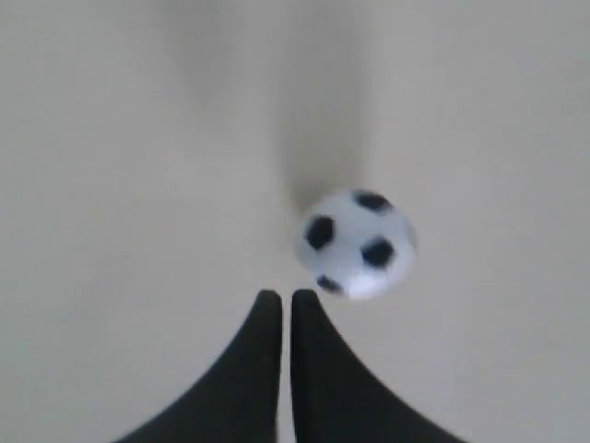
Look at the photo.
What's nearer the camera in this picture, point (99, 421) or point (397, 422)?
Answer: Point (397, 422)
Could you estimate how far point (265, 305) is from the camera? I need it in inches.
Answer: 4.2 in
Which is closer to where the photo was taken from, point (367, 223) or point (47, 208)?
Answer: Point (47, 208)
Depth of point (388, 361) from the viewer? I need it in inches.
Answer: 6.8 in
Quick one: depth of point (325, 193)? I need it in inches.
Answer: 6.0 in
